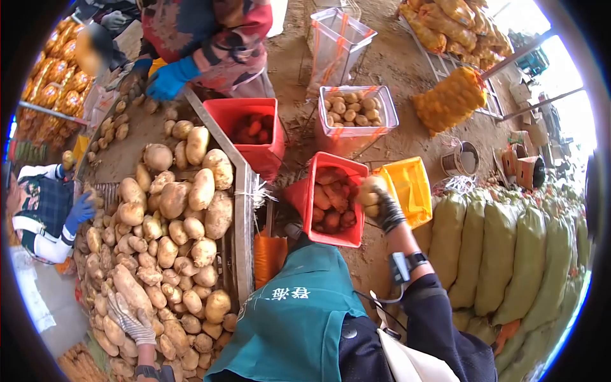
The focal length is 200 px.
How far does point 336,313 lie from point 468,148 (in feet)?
4.971

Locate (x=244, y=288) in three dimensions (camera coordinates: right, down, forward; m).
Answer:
(-0.144, 0.229, 0.431)

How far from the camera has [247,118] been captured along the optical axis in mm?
923

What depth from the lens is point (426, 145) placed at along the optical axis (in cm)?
128.9

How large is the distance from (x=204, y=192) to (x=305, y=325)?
1.104 feet

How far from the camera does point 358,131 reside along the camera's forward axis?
0.699 meters

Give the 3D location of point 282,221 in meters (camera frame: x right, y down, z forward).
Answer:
(-0.123, 0.156, 1.218)

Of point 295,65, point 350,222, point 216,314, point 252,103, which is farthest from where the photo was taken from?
point 295,65

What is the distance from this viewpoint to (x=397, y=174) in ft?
3.621

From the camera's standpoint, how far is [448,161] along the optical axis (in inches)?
45.79

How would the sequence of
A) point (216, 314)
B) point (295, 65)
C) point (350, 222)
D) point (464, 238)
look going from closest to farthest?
point (216, 314), point (350, 222), point (464, 238), point (295, 65)

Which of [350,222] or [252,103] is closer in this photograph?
[252,103]

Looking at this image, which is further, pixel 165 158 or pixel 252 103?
pixel 252 103

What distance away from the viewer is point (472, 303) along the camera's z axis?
2.276 feet

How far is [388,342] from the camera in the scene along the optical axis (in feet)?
0.635

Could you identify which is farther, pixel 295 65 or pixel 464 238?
pixel 295 65

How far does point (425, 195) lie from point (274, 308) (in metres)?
0.719

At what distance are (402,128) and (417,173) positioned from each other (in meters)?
0.776

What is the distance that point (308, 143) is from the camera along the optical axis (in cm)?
122.6

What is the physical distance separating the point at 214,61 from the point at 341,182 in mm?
624

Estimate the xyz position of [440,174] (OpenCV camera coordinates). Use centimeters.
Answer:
(115.1, -18.0, 132.9)

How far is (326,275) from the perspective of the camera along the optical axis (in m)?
0.387

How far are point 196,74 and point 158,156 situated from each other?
0.241 m
